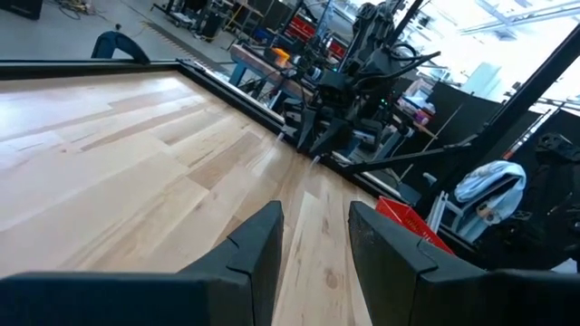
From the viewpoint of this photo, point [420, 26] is 193.7in away.
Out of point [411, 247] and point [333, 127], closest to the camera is point [411, 247].
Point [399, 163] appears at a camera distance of 29.2in.
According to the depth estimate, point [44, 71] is 15.6in from the camera.
